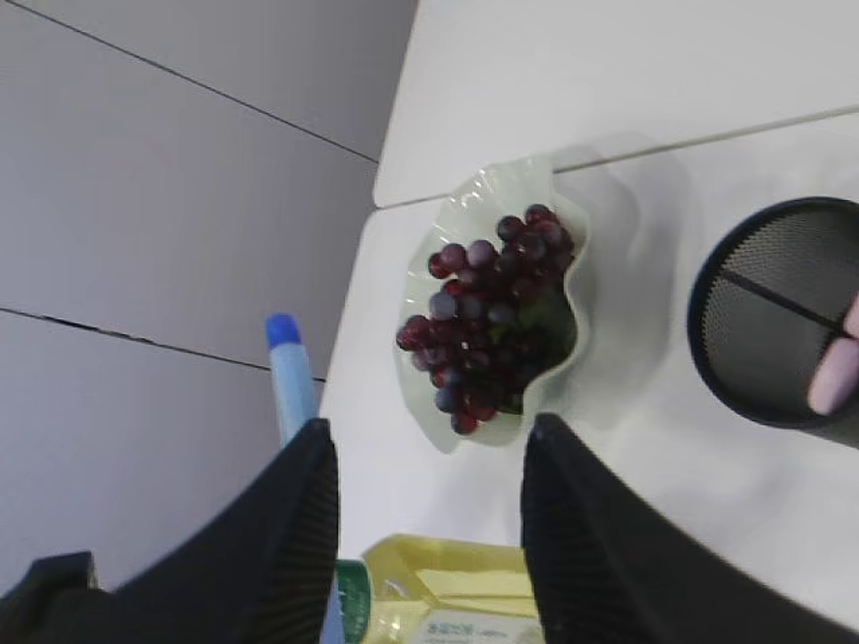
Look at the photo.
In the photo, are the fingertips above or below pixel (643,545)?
In the photo, the fingertips are above pixel (643,545).

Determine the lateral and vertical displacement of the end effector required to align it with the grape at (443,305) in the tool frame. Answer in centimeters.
It's 1.6cm right and 10.6cm down.

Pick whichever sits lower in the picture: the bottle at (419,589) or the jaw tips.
The bottle at (419,589) is lower in the picture.

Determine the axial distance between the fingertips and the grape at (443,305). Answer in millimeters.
About 281mm along the axis.

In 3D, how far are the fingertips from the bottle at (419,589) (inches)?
Distance is 9.6in.

